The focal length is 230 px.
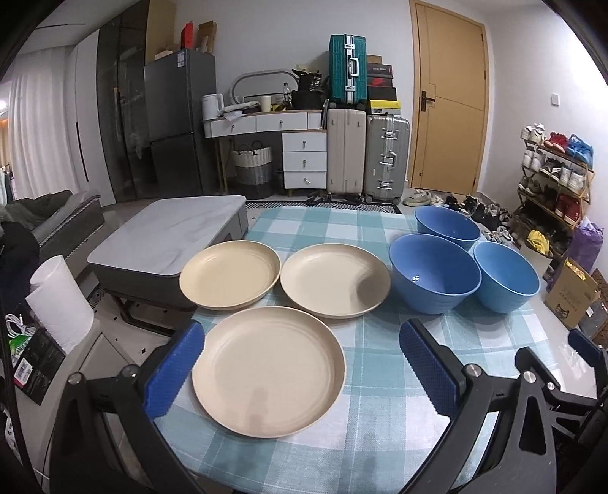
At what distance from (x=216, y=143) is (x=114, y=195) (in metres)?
1.51

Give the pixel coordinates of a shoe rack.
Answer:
(554, 182)

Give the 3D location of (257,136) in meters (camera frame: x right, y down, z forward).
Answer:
(-0.435, -1.117, 2.017)

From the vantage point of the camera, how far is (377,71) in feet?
4.59

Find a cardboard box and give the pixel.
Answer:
(570, 292)

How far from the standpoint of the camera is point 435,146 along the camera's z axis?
1.94 metres

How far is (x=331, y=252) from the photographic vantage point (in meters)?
0.48

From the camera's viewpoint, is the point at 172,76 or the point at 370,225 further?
the point at 172,76

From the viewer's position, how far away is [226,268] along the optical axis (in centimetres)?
44.7

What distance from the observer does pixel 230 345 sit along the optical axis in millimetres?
299

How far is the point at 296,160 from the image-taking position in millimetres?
1750

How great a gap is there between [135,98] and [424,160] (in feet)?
9.79

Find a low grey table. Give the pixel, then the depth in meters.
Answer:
(171, 243), 0.716 meters

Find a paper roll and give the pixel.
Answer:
(61, 300)

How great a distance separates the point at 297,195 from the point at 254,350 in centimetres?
178.1

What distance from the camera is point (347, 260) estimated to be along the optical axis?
46.6 centimetres

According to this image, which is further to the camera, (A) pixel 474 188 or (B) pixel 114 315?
(A) pixel 474 188

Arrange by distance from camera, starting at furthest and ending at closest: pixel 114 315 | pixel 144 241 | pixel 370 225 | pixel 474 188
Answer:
pixel 474 188 → pixel 114 315 → pixel 144 241 → pixel 370 225

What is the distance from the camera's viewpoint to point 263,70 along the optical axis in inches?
65.79

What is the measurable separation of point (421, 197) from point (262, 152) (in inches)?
54.83

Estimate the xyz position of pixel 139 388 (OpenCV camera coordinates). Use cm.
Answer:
(-5.5, 4.6, 5.4)
